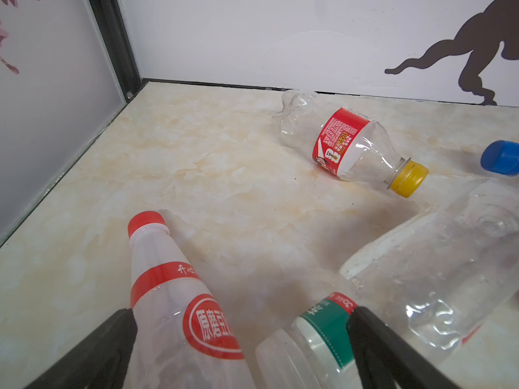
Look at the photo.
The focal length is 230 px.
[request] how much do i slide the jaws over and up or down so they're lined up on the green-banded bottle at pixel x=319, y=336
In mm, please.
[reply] 40 mm to the right; 20 mm down.
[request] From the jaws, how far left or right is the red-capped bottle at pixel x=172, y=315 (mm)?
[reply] 34 mm to the left.
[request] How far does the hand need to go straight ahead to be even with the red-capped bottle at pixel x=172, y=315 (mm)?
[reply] 15 mm.
